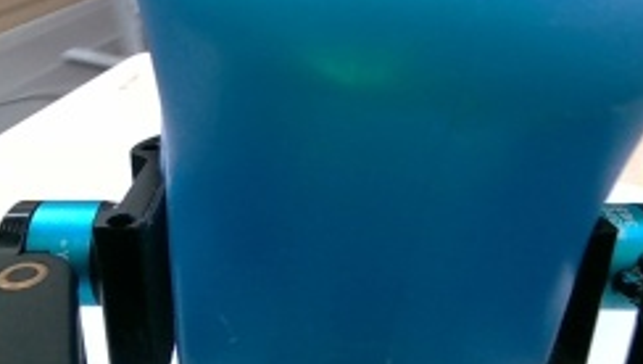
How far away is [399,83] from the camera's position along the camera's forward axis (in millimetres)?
46

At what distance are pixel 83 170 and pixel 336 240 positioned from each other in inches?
14.88

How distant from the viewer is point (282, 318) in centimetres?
6.6

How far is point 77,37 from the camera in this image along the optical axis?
6.873 ft

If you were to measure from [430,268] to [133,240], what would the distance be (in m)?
0.044

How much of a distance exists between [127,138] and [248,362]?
39.1 centimetres

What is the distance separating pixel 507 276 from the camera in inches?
2.45

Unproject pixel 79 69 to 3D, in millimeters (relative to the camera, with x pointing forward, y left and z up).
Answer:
(1855, 816, 379)

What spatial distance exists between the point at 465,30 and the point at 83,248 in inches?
2.51

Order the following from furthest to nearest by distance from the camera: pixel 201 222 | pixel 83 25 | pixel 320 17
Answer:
pixel 83 25 > pixel 201 222 > pixel 320 17

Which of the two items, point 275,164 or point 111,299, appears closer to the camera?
point 275,164

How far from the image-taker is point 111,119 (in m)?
0.456

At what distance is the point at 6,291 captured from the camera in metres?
0.066

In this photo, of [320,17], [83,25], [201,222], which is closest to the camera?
[320,17]

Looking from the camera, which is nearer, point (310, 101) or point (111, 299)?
point (310, 101)

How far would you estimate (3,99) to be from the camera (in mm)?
1699

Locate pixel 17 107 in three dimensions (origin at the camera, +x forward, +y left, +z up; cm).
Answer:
(165.2, 92.5, 22.8)

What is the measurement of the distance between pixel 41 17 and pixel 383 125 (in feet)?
8.453

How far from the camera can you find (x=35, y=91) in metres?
1.736

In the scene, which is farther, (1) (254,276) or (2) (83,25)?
(2) (83,25)

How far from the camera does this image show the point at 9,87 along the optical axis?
5.751 ft

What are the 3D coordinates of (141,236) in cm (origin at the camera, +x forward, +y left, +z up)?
(8.1, 2.6, -0.8)

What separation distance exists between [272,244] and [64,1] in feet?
8.609
